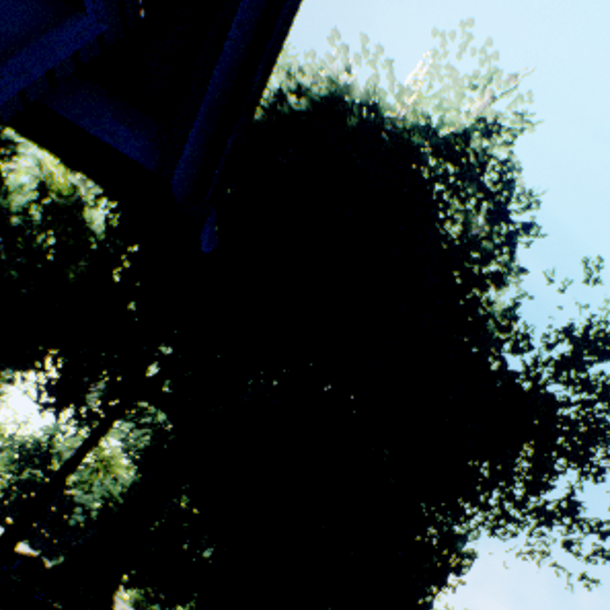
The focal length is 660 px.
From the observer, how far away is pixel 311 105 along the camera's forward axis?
2461cm

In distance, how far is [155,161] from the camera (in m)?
3.31

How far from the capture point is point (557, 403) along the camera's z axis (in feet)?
60.4

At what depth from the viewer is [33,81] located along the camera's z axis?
3019 mm

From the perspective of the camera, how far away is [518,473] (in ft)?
87.5

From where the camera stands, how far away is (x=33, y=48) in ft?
9.75

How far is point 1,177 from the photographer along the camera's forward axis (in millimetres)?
49323

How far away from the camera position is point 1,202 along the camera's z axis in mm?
43444
